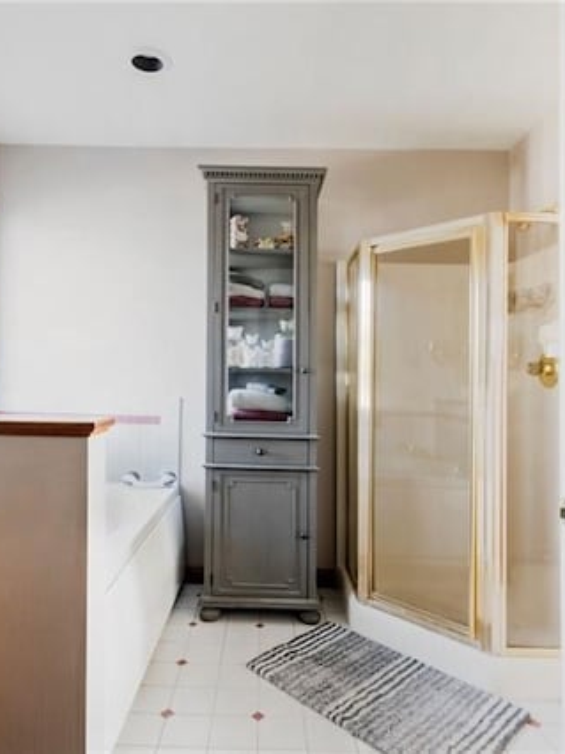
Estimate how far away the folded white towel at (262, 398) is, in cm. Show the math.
Edge pixels: (226, 397), (290, 402)
Actual size ≈ 30.6 cm
Apparent size = √((290 - 226)² + (402 - 397)²) = 64 px
Focal length ≈ 520 px
Distance from the camera = focal length × actual size / apparent size = 520 × 30.6 / 64 = 248.6 cm
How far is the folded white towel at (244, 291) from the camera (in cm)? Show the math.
Edge pixels: (228, 289), (264, 292)
Actual size ≈ 17.8 cm
Apparent size = √((264 - 228)² + (292 - 289)²) = 36 px
Distance from the camera = focal length × actual size / apparent size = 520 × 17.8 / 36 = 257.1 cm
